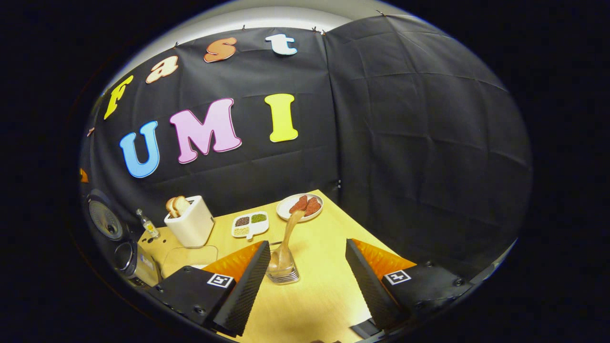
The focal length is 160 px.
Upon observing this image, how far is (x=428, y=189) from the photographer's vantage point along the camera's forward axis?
0.585 meters

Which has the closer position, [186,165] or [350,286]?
[350,286]

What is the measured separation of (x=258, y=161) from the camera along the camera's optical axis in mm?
780

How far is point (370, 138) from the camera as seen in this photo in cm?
78.7

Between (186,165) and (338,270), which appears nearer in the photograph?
(338,270)

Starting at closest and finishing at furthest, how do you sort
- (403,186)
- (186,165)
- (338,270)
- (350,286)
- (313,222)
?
(350,286) → (338,270) → (313,222) → (186,165) → (403,186)

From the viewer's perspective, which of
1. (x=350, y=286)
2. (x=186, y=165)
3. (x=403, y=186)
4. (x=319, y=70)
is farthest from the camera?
(x=319, y=70)

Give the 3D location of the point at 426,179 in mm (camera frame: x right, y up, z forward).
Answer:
(594, -25, 587)

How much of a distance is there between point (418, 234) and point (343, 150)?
767 millimetres

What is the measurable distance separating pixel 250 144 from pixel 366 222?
91.8 cm

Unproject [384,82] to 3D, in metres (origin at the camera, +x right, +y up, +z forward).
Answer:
(0.415, 0.558, 0.585)

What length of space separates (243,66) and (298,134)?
586mm

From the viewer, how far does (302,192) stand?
3.132 ft

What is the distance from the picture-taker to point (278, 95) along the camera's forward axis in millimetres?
741

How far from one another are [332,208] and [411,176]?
0.458 meters

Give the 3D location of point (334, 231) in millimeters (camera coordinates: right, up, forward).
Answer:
(92, -209, 465)

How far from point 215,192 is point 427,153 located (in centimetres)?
108.6

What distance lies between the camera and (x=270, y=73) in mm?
680

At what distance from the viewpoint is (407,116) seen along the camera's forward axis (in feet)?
1.886

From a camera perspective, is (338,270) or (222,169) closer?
(338,270)

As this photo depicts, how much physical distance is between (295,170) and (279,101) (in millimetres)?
466

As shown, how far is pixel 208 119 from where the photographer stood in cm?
59.9

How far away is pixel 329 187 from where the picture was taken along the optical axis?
1.059 m
